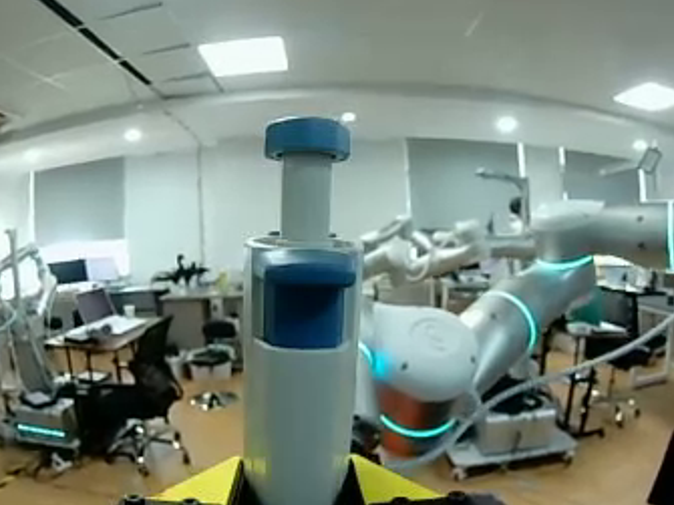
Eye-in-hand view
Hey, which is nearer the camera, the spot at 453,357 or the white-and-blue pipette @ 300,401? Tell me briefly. The white-and-blue pipette @ 300,401 is the nearer one.
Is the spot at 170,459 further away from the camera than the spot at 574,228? Yes
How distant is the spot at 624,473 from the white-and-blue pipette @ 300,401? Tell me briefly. Estimated: 2.59 meters.
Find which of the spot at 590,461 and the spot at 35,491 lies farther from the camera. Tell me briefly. The spot at 590,461 is the more distant one.
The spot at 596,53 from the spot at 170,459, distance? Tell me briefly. roughly 4.04 meters
